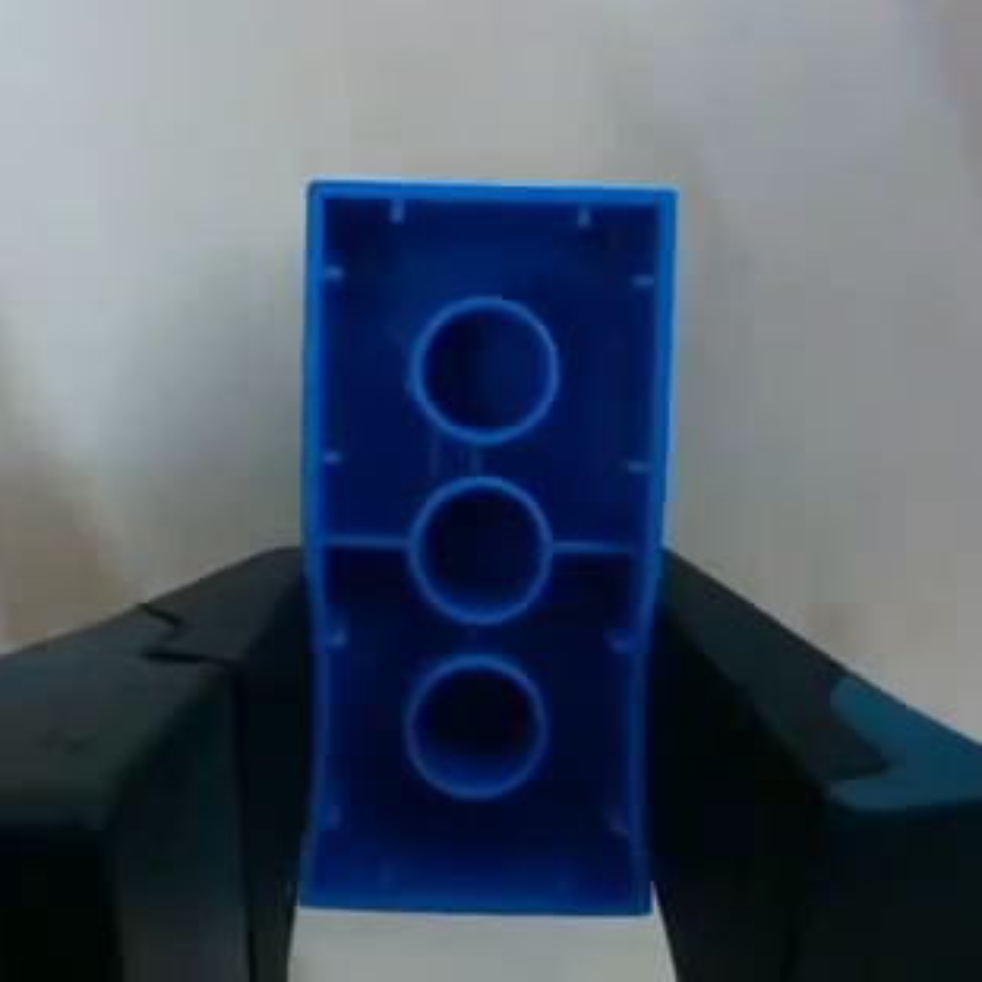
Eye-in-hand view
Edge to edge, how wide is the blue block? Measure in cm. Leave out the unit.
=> 3
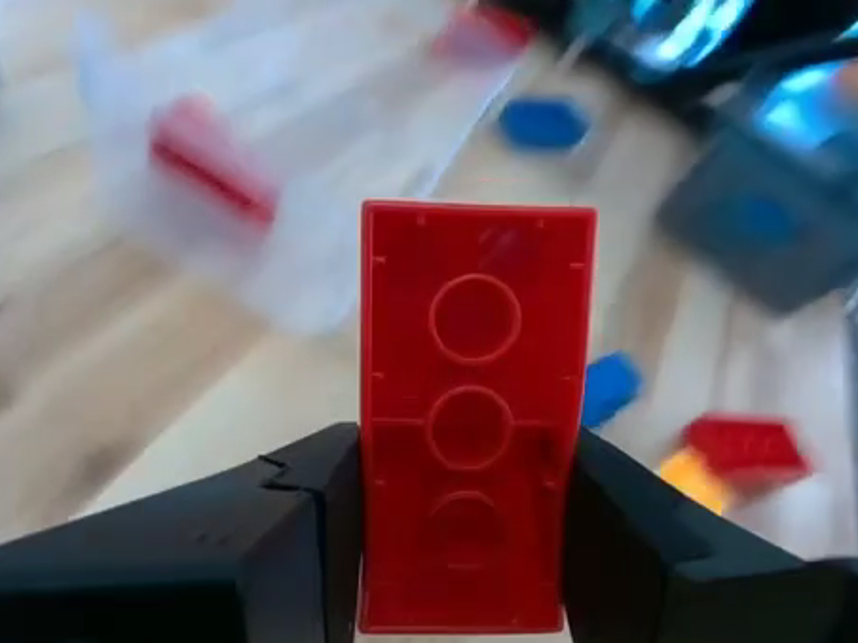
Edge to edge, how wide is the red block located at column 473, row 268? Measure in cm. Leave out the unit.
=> 3
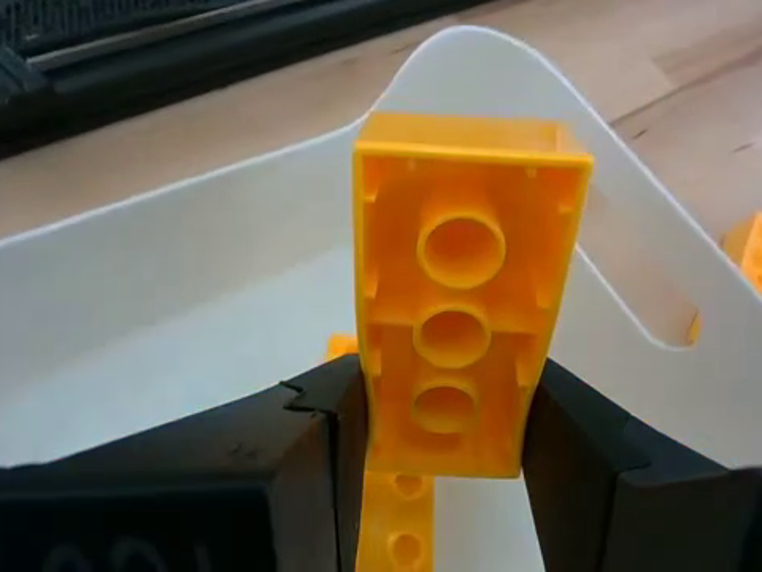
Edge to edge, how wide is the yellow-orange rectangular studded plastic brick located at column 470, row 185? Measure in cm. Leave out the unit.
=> 3
